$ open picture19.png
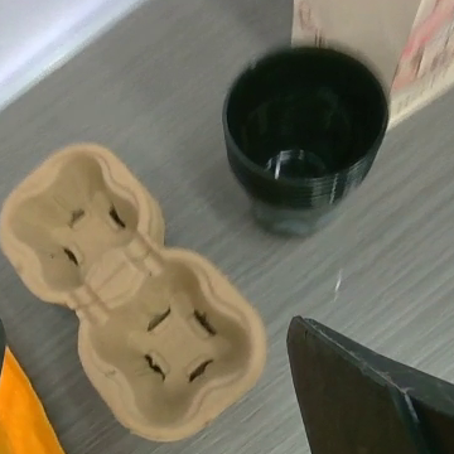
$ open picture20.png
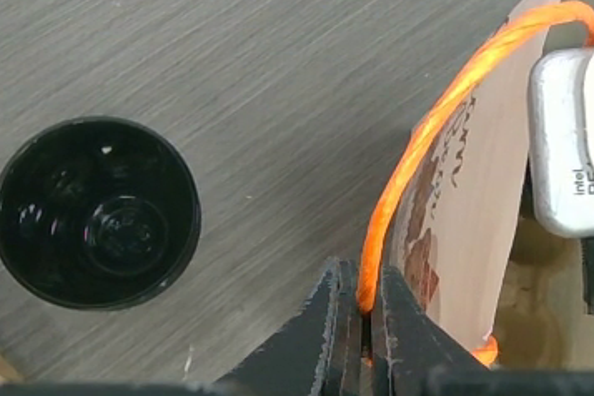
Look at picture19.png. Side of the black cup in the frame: right.
